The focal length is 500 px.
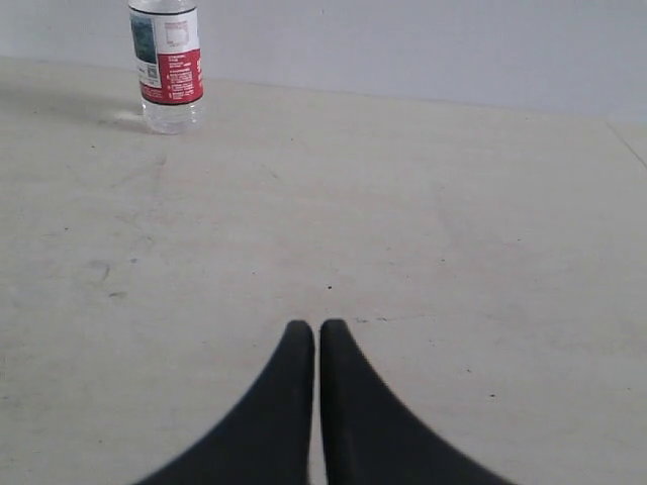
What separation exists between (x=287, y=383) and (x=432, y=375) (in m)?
0.245

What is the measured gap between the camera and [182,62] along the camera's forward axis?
480 mm

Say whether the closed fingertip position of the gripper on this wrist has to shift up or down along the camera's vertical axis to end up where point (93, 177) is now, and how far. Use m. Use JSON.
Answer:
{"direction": "up", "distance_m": 0.072}

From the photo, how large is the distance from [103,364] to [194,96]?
0.299m

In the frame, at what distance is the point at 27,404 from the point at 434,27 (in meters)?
0.535

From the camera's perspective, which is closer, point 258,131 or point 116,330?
point 116,330

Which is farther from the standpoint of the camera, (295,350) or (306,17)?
(306,17)

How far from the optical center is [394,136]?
564 mm

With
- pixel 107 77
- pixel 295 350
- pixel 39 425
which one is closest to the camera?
pixel 295 350

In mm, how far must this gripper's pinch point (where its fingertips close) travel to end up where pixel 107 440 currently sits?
198

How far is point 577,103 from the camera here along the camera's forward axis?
24.81 inches

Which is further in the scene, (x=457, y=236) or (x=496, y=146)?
(x=496, y=146)

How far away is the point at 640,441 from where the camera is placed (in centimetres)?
28.6

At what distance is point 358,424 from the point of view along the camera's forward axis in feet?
0.241

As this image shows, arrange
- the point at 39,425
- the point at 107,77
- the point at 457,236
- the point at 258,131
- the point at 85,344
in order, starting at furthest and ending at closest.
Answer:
the point at 107,77, the point at 258,131, the point at 457,236, the point at 85,344, the point at 39,425

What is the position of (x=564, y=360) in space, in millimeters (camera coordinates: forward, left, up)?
(328, -158, -90)

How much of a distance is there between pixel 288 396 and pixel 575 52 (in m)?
0.632

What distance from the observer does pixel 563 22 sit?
568mm

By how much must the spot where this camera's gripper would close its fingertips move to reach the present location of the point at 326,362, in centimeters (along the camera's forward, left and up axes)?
(-2.2, -0.1, 0.4)

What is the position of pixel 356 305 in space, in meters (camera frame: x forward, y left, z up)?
(0.351, -0.024, -0.059)

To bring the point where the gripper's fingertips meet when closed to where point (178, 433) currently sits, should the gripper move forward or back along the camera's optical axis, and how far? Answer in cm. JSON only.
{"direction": "forward", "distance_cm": 14.7}

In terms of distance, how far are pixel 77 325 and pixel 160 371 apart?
0.068 m

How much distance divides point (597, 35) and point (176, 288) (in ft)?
1.769

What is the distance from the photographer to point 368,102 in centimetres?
63.2

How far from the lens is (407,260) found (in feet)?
1.295

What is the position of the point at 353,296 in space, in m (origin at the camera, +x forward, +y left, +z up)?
(0.358, -0.023, -0.054)

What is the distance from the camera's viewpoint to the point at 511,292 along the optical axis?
0.375 m
